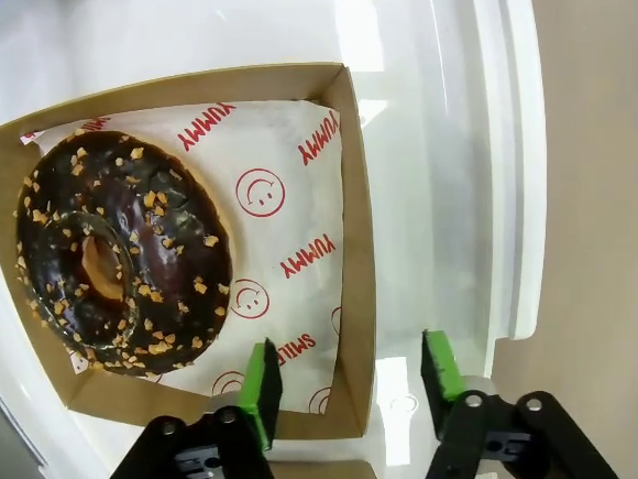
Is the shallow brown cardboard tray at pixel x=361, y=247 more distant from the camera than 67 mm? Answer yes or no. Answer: yes
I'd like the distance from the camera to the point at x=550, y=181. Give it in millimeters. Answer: The depth is 138 mm.
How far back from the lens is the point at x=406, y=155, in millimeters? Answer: Approximately 131 mm.
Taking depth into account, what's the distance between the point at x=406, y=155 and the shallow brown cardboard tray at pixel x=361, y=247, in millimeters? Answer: The distance is about 36 mm.
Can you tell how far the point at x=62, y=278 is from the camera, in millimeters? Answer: 122 mm from the camera.
